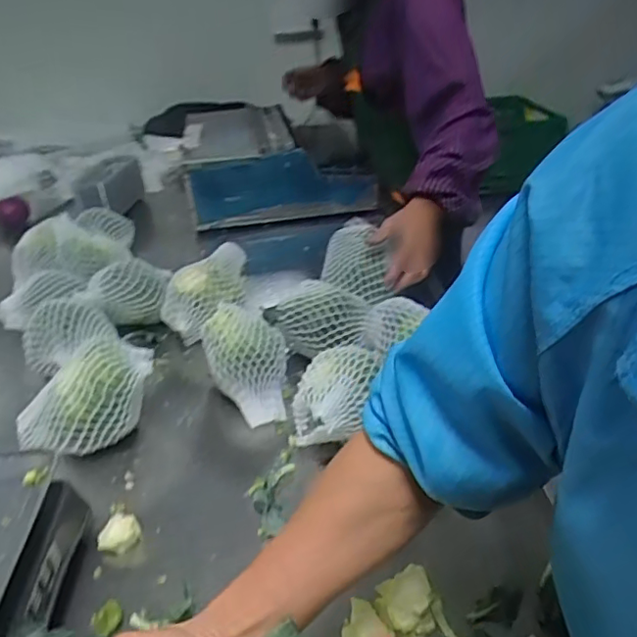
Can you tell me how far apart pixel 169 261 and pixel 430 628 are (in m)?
0.991

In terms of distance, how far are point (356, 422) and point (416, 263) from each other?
35.5 cm

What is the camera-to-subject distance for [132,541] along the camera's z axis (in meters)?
0.623

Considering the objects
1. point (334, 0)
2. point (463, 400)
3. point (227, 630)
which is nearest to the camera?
point (463, 400)

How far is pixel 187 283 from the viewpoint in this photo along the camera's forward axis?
91.7 centimetres

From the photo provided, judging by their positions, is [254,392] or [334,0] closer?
[254,392]

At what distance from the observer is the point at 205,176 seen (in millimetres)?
1263

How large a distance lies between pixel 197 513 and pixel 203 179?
811 mm

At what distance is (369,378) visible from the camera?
68.7 centimetres

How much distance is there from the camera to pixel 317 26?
1921 mm

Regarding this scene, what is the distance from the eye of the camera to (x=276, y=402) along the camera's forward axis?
78.9 cm

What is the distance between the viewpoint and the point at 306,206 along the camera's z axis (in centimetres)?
133.1

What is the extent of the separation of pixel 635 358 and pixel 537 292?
54 mm

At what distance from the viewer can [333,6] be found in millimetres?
1264

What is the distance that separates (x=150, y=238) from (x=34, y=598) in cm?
92.7

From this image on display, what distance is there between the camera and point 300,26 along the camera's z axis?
164.3 cm

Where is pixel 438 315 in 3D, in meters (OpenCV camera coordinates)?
(0.073, -0.002, 0.353)

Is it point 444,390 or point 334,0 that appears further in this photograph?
point 334,0

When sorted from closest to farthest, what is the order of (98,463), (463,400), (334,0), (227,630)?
1. (463,400)
2. (227,630)
3. (98,463)
4. (334,0)

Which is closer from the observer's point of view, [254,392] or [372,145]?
[254,392]

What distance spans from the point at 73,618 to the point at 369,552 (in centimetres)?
35.8

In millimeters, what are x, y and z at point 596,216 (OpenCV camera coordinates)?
(120, -44, 251)

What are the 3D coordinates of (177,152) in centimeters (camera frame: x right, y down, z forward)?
(-44.0, -52.0, 181.2)
